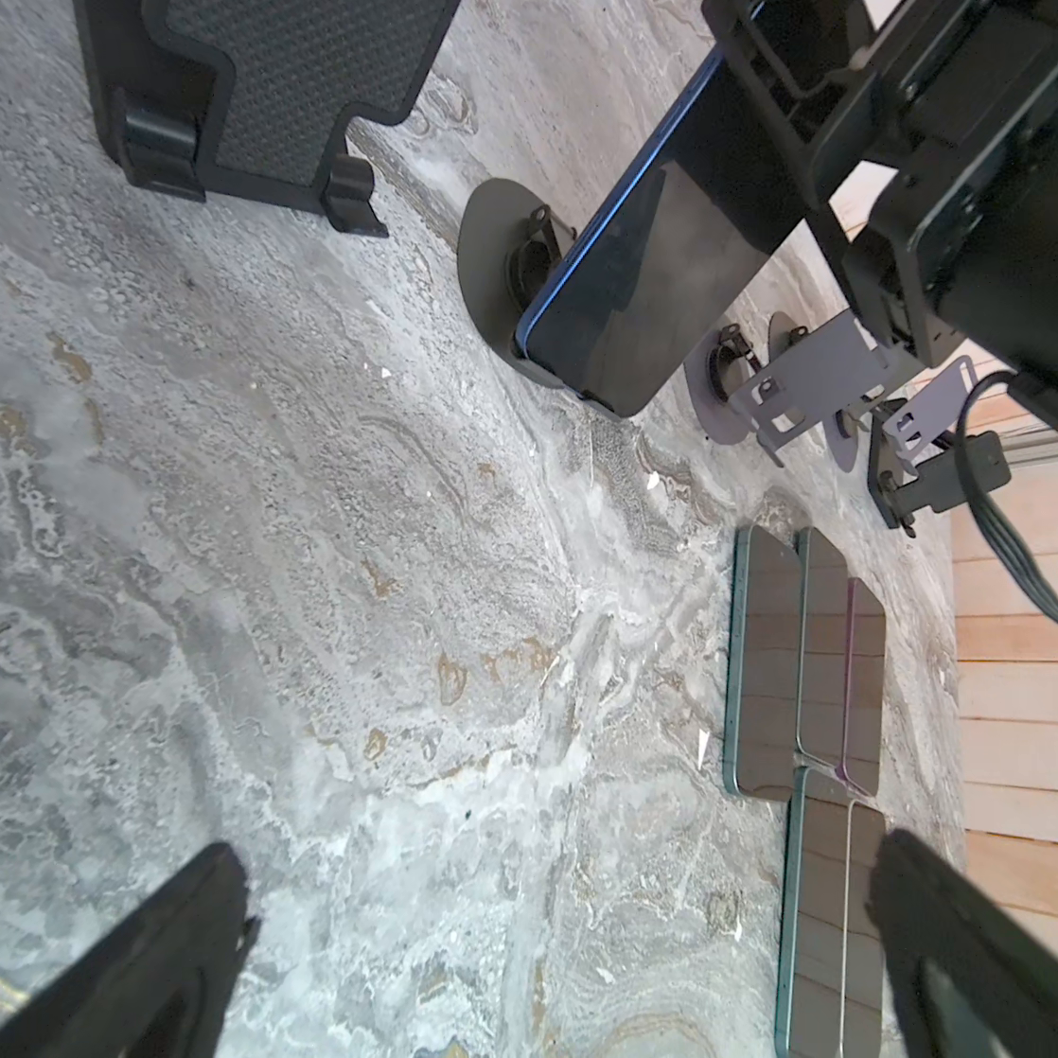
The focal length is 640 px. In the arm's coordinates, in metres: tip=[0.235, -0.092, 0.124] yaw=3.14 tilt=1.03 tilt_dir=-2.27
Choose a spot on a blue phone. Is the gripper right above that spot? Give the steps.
Blue phone: at (698, 216)
Going straight down, the gripper lands at: (254, 784)
Error right in the image ~ 0.095 m
Error up in the image ~ 0.169 m
Image right, in the arm's axes = (cos(yaw), sin(yaw)) = (cos(3.14), sin(3.14)) = (-1.000, 0.002)
Image up, in the arm's axes = (-sin(yaw), cos(yaw)) = (-0.002, -1.000)
Move = error right * image right + error up * image up = 0.095 * (-1.000, 0.002) + 0.169 * (-0.002, -1.000) = (-0.095, -0.169) m
Goal = tip + move = (0.235, -0.092) + (-0.095, -0.169) = (0.140, -0.261) m
Distance to move = sqrt((-0.095)**2 + (-0.169)**2) = 0.194 m
Lined up (within 0.02 m)? 0.194 >= 0.02, so no
